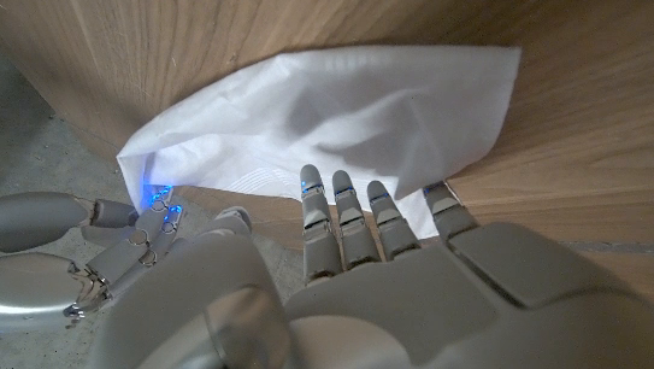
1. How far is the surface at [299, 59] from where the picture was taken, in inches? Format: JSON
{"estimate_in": 5.1}
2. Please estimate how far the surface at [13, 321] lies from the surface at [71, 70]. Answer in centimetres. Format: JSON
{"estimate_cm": 20.2}
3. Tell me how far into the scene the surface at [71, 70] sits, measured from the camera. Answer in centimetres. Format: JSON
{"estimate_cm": 25.1}
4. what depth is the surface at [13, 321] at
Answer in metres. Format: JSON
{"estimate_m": 0.167}
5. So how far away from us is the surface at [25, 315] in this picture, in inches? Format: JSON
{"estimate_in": 6.6}
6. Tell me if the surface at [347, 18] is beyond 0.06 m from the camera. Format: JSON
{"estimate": true}
